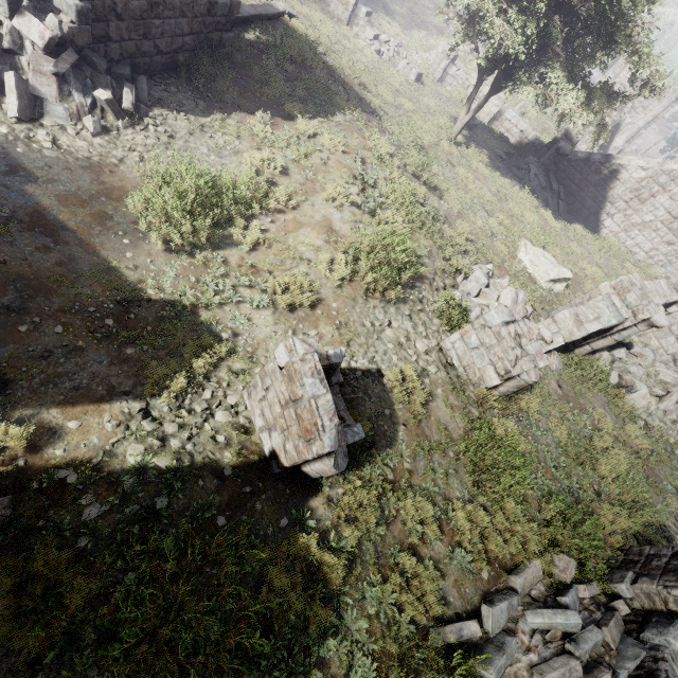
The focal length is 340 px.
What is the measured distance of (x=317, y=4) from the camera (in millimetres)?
20562

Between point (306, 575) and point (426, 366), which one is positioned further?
point (426, 366)

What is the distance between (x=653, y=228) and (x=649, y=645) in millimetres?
22128

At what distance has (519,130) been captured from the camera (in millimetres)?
23469

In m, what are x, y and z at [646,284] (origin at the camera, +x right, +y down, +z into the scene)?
(8.98, -1.59, 9.89)

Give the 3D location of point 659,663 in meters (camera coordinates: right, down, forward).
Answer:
(4.19, 4.24, 4.43)

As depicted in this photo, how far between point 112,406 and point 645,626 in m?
8.26

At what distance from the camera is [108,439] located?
422 centimetres

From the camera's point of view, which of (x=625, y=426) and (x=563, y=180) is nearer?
(x=625, y=426)

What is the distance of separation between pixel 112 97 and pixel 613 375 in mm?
14802

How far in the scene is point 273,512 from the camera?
435 cm

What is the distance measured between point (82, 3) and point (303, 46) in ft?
25.5

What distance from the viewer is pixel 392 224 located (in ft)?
28.0

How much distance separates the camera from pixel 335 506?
4.66 m

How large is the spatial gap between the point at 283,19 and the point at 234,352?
1529cm

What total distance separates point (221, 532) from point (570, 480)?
694 centimetres

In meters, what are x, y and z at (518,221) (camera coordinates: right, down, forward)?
(8.26, -5.38, 15.59)

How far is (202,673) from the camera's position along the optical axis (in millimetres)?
3283

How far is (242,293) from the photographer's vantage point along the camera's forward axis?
6.55m

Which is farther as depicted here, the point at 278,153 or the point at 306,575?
the point at 278,153

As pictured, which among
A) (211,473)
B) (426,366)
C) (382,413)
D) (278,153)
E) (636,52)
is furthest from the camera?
(636,52)

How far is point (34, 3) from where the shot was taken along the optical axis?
8523 mm

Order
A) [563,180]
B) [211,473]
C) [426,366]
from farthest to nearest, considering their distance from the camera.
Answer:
[563,180]
[426,366]
[211,473]
